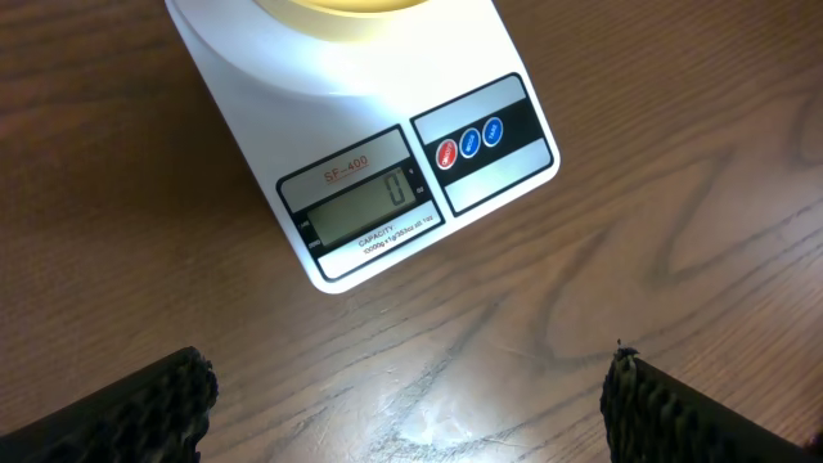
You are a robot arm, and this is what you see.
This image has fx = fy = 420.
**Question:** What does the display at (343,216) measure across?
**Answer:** 2.0 centimeters

